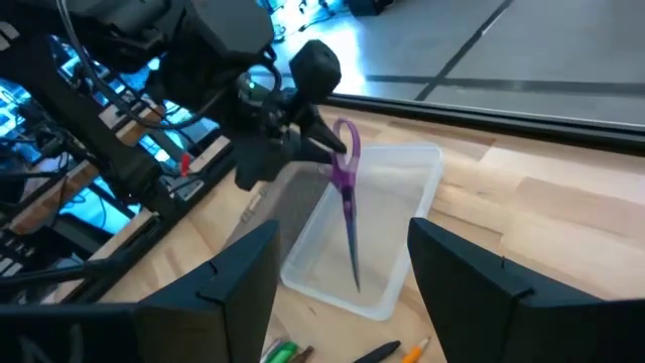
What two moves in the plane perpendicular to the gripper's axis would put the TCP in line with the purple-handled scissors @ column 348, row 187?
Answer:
Right 0.021 meters and down 0.088 meters.
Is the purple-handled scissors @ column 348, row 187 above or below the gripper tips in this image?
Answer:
Above.
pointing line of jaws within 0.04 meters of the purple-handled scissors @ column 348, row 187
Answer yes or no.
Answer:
No.
